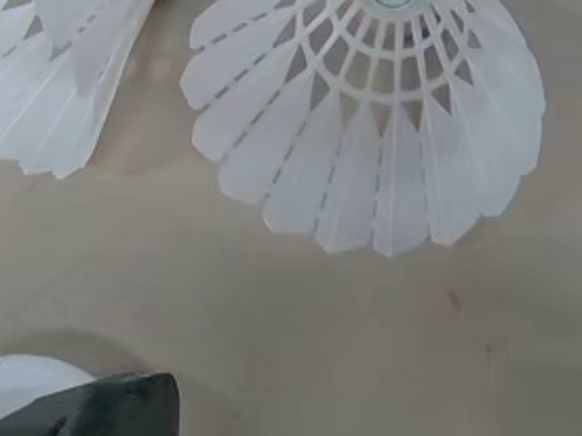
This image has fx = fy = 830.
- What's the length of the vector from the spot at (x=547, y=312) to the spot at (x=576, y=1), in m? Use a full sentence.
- The actual distance between the spot at (x=547, y=312) and the spot at (x=576, y=1) is close to 0.079 meters.
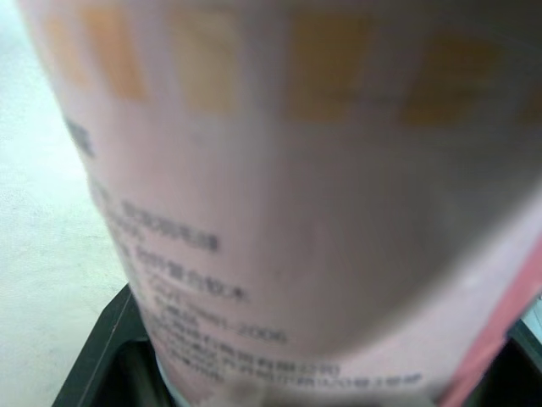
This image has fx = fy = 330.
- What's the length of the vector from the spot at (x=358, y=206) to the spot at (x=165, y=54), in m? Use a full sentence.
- The actual distance between the spot at (x=358, y=206) and the spot at (x=165, y=54) is close to 0.047 meters.
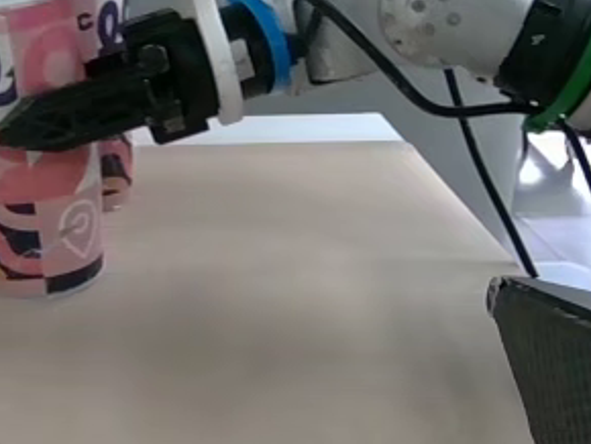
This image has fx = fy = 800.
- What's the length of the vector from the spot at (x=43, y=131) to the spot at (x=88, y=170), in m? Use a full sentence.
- The actual distance between the spot at (x=43, y=131) and the spot at (x=88, y=170) is close to 0.040 meters.
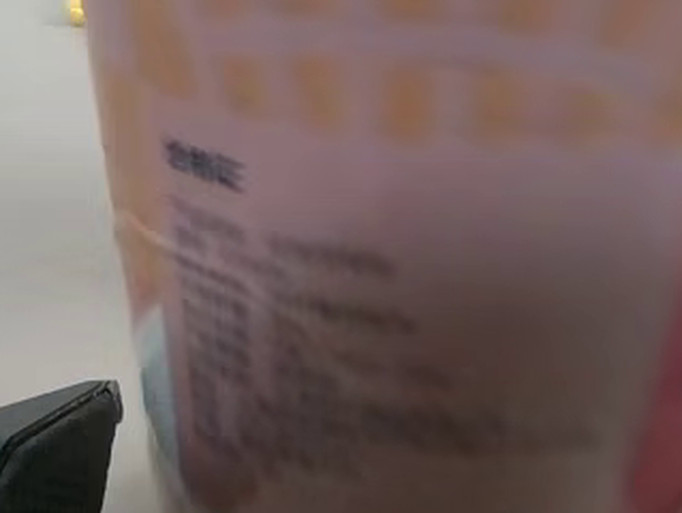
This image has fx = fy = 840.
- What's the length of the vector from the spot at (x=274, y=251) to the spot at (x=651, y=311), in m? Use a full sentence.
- The actual distance between the spot at (x=274, y=251) and the spot at (x=651, y=311) is close to 0.028 meters.
